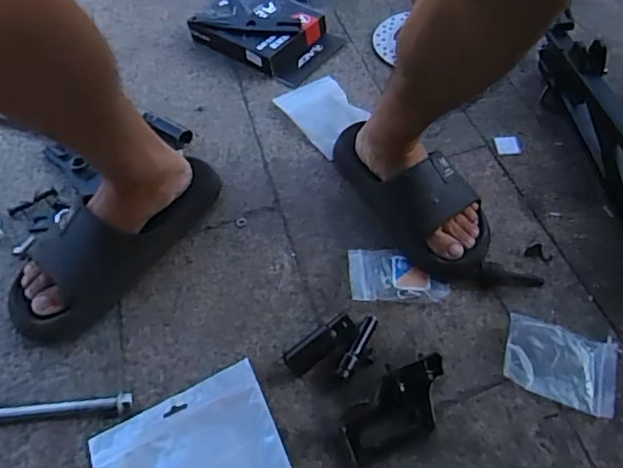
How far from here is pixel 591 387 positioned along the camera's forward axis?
55.6cm

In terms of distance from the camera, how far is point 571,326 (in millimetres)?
596

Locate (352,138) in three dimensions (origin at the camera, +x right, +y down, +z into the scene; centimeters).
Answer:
(5.9, -13.2, 74.3)

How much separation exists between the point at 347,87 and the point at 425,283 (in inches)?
13.98

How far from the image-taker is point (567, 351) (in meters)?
0.580

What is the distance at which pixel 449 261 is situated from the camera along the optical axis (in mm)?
633

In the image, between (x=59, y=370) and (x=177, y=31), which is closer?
(x=59, y=370)

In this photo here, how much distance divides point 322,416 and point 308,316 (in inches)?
4.22

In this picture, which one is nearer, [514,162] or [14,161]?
[514,162]

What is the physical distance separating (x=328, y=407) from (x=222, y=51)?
571 mm

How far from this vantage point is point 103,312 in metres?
0.670

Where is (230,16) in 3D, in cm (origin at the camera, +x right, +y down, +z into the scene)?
(-12.9, -35.6, 89.2)

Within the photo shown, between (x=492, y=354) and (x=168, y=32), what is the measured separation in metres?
0.737

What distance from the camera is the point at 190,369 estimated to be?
0.629 metres

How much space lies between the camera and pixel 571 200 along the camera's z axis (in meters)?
0.693

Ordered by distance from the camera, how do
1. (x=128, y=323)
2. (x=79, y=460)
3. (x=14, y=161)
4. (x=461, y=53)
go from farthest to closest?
(x=14, y=161) > (x=128, y=323) > (x=79, y=460) > (x=461, y=53)

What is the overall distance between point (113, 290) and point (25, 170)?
256mm

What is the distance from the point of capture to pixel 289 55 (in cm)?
87.2

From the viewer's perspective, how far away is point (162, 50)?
3.043 feet

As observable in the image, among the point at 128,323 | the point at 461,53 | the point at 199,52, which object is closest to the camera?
the point at 461,53

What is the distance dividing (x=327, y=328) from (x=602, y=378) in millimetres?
291

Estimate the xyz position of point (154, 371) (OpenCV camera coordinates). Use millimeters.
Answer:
(-154, 135, 633)

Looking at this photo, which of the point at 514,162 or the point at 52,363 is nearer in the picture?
the point at 52,363
